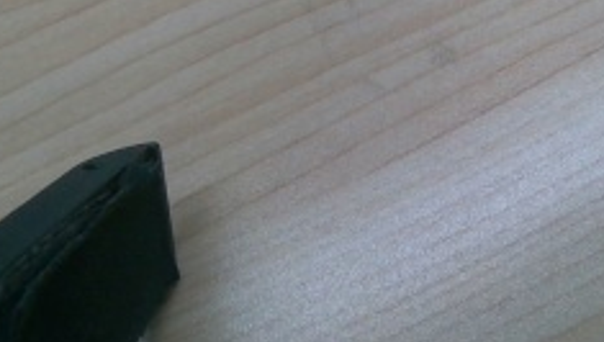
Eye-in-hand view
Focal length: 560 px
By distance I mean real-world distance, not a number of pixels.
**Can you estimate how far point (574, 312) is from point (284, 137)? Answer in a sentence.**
I get 0.061 m.

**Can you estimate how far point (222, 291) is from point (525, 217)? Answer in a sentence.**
I get 0.056 m.

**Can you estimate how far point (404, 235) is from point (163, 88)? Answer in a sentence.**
I get 0.058 m.

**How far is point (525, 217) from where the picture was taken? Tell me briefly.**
Approximately 0.098 m.

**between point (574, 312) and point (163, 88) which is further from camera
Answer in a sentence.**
My answer is point (163, 88).

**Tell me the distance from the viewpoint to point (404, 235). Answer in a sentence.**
It's roughly 0.100 m from the lens.

